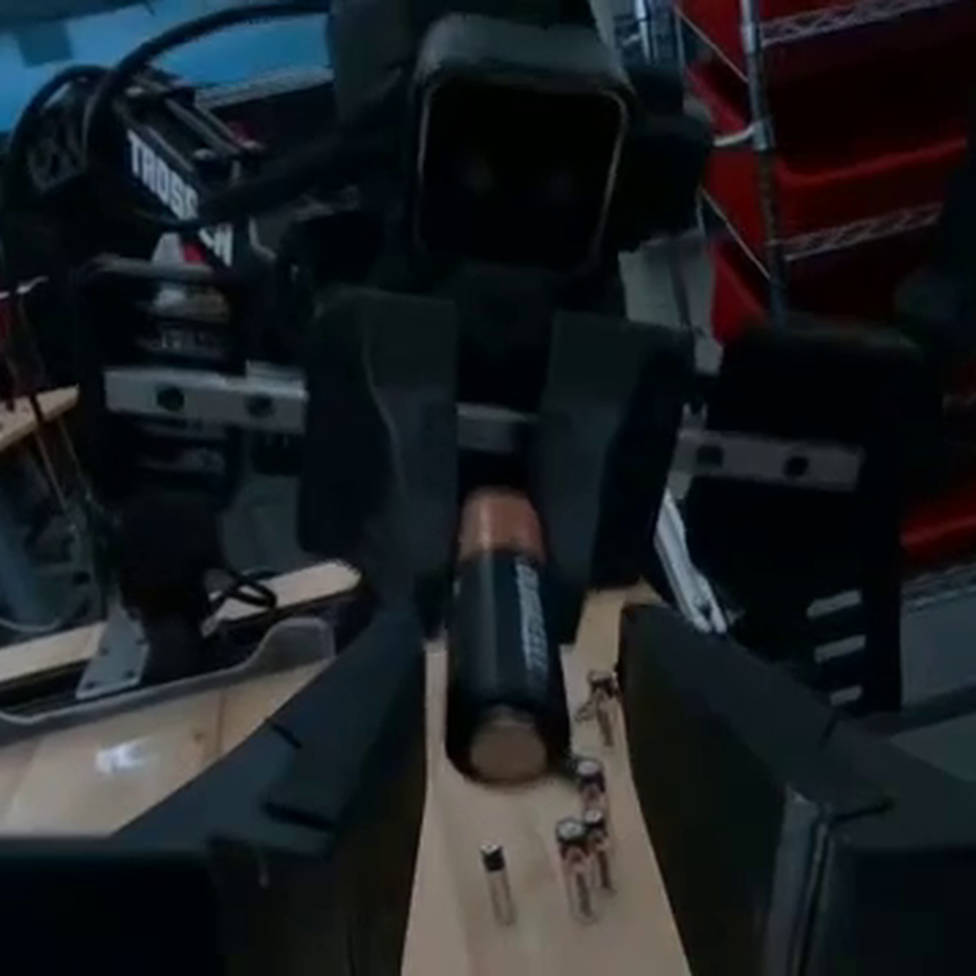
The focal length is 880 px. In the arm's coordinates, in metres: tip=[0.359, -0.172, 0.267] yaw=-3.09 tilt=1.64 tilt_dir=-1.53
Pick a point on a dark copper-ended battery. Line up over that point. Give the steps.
Dark copper-ended battery: at (511, 722)
Where the gripper would land: (510, 648)
Gap right in the image ≈ -0.002 m
Gap up in the image ≈ -0.019 m
Image right, in the arm's axes = (cos(yaw), sin(yaw)) = (cos(-3.09), sin(-3.09)) = (-0.999, -0.052)
Image up, in the arm's axes = (-sin(yaw), cos(yaw)) = (0.052, -0.999)
Move = gap right · image right + gap up · image up = -0.002 · (-0.999, -0.052) + (-0.019) · (0.052, -0.999) = (0.001, 0.019) m
Target = tip + move = (0.359, -0.172) + (0.001, 0.019) = (0.360, -0.153) m
Distance to move = √(0.001² + 0.019²) = 0.019 m
Lined up before the move (within 0.02 m)? 0.019 < 0.02, so yes
